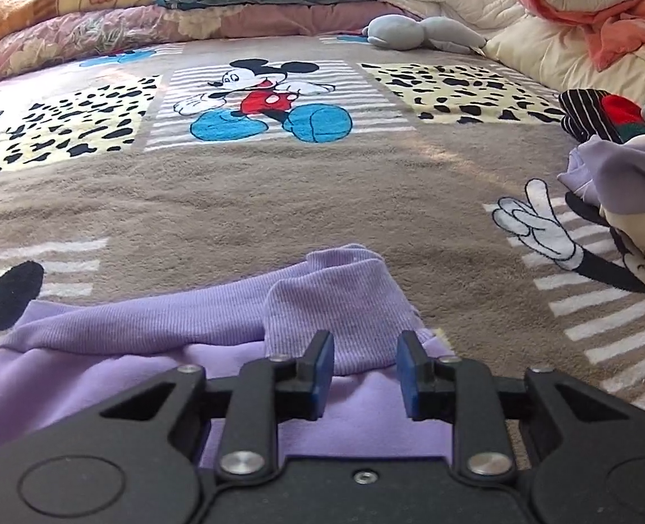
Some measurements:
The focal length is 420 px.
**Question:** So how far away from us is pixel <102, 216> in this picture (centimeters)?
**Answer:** 31.5 centimeters

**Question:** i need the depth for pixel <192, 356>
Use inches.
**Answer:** 8.0 inches

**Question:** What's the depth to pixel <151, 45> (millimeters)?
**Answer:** 830 millimeters

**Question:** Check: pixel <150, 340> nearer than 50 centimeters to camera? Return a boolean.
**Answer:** true

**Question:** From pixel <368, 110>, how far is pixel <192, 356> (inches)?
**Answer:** 15.3 inches

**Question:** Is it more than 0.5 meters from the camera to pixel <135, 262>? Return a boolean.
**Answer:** false

